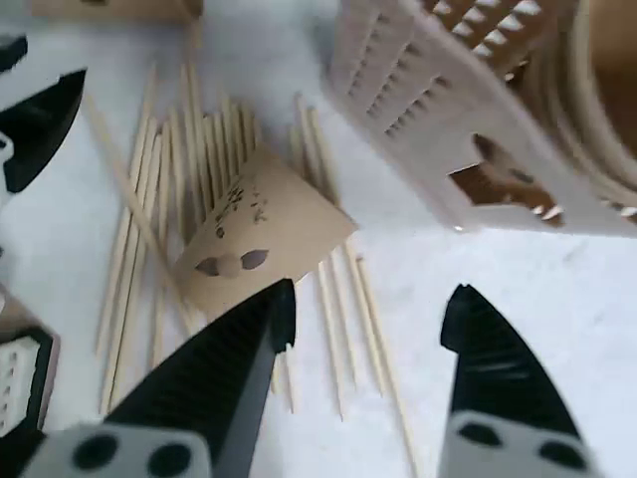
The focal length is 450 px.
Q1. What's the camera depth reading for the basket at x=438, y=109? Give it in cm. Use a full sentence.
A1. From the look of it, the basket at x=438, y=109 is 19.2 cm from the camera.

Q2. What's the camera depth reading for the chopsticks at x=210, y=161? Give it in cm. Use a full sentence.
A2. From the look of it, the chopsticks at x=210, y=161 are 29.3 cm from the camera.

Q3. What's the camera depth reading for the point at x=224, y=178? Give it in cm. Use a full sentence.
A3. From the look of it, the point at x=224, y=178 is 29.4 cm from the camera.

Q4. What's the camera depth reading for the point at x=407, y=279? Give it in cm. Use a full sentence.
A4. From the look of it, the point at x=407, y=279 is 30.3 cm from the camera.

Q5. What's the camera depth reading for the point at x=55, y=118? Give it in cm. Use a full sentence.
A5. From the look of it, the point at x=55, y=118 is 19.1 cm from the camera.

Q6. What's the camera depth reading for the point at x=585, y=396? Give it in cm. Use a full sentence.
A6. From the look of it, the point at x=585, y=396 is 30.9 cm from the camera.

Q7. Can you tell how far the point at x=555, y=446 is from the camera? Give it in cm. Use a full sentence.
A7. Looking through the camera, the point at x=555, y=446 is about 7.5 cm away.

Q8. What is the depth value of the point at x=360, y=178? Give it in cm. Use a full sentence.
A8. Seen from the camera, the point at x=360, y=178 lies at a depth of 30.2 cm.

